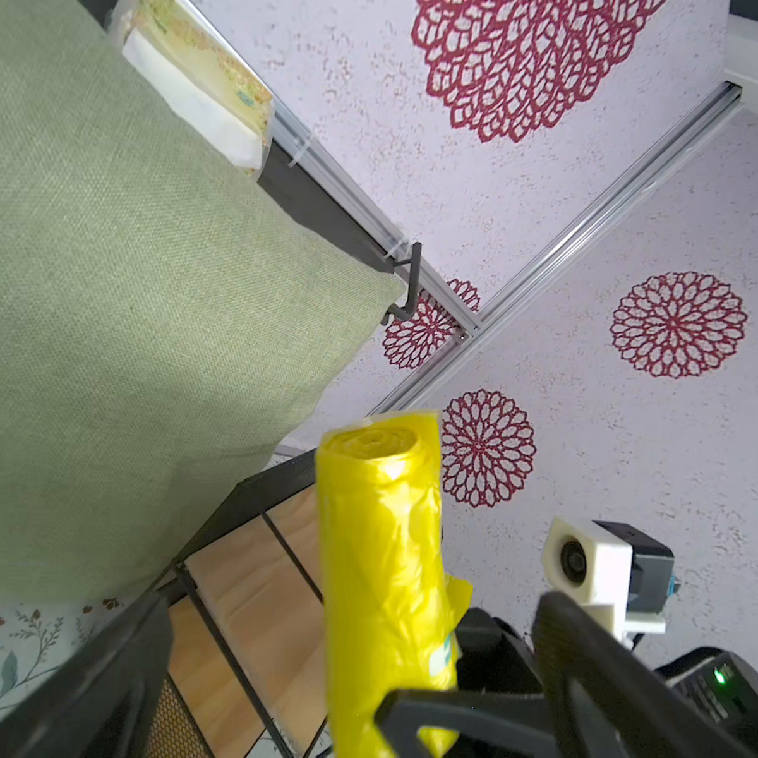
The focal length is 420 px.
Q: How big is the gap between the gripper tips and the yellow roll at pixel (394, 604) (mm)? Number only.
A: 52
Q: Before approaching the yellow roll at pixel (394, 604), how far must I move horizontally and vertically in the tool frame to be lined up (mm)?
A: 11 right, 40 down
